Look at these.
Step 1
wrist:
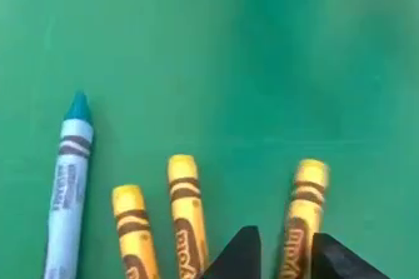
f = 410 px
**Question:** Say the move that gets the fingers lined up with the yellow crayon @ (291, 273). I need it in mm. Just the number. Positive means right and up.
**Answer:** 2, -8

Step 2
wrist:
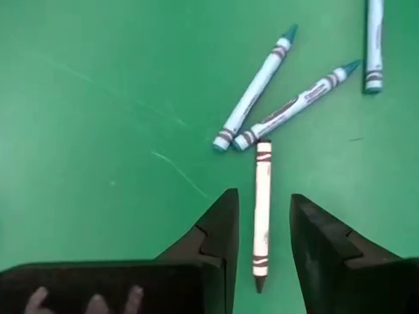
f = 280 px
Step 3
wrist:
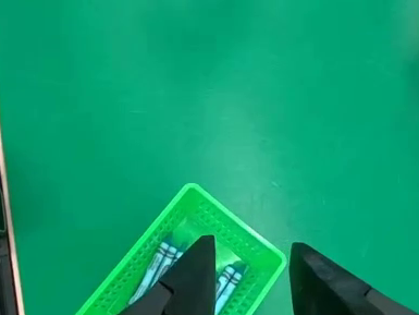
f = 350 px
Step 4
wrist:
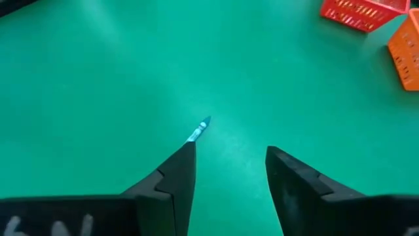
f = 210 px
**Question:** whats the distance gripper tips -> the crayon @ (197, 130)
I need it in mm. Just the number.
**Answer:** 174

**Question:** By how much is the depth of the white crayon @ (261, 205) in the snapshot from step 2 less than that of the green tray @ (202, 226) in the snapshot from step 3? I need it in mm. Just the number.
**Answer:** 188

